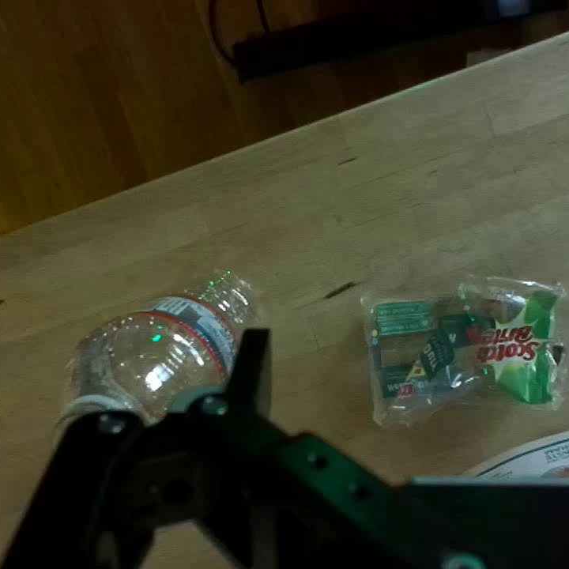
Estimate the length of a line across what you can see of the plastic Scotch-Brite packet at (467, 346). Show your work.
Physical size: about 11.6 cm
Edges: (370, 360), (554, 334)
Apparent size = sqrt((554 - 370)^2 + (360 - 334)^2) = 186 px
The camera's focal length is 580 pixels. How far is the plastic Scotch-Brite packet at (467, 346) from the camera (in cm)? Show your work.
Distance from the camera = focal length * physical size / apparent size = 580 * 11.6 / 186 = 36.2 cm
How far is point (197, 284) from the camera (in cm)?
37.6
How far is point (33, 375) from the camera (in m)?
0.40
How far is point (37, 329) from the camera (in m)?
0.39
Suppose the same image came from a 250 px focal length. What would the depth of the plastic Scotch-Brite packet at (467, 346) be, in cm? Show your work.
Distance from the camera = focal length * physical size / apparent size = 250 * 11.6 / 186 = 15.6 cm
